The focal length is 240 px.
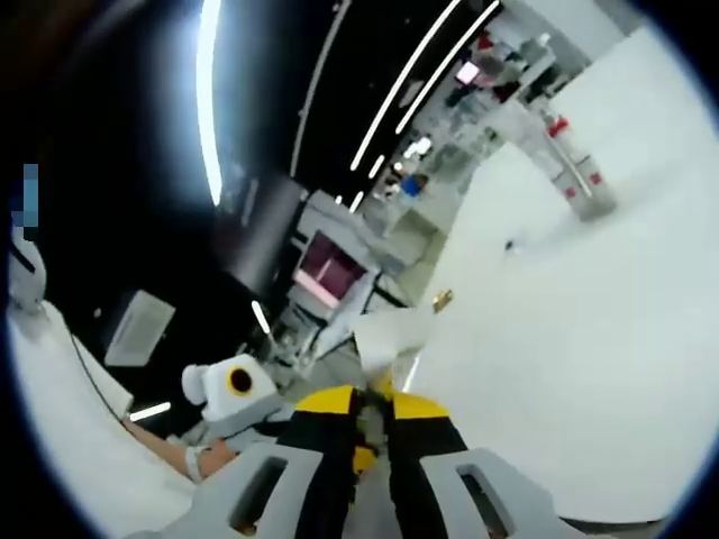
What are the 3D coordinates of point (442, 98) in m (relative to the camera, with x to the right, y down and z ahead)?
(1.366, -3.703, 3.612)

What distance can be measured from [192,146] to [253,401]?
2.422 metres

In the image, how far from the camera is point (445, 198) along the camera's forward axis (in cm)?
250.9

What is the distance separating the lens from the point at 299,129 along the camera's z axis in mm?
2751

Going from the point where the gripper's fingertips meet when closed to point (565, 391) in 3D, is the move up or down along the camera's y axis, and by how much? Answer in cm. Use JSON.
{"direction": "down", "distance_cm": 4.7}

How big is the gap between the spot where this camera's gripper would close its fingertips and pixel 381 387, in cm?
3.8

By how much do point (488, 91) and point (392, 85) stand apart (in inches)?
88.85

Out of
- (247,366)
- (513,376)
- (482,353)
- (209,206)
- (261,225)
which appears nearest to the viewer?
(247,366)

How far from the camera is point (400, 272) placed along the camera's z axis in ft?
14.206

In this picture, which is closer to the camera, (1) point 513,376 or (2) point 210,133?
(1) point 513,376

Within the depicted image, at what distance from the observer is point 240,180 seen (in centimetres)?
63.2

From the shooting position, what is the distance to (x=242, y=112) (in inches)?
68.54

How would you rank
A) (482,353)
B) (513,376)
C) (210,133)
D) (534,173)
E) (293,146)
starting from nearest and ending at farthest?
(513,376), (482,353), (534,173), (210,133), (293,146)

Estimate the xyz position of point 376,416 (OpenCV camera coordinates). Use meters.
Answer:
(0.001, 0.062, 0.097)

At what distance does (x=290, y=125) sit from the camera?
2554mm

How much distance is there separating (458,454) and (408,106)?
17.936 feet

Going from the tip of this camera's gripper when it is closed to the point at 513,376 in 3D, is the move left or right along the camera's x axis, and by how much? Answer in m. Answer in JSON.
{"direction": "right", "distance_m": 0.150}

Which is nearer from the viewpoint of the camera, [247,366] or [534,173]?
[247,366]

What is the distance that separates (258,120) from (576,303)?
3.055m

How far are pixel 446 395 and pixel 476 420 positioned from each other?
83mm

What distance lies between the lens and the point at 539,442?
13.9 cm

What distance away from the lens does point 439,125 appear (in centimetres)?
404.6

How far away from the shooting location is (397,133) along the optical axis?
450.2cm

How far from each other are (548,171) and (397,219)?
3.245 m

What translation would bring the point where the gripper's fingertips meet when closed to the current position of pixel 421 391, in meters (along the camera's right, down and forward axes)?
(0.070, 0.133, 0.245)

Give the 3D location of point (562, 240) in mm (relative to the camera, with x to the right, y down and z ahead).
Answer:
(274, -60, 265)

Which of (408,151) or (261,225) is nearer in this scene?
(261,225)
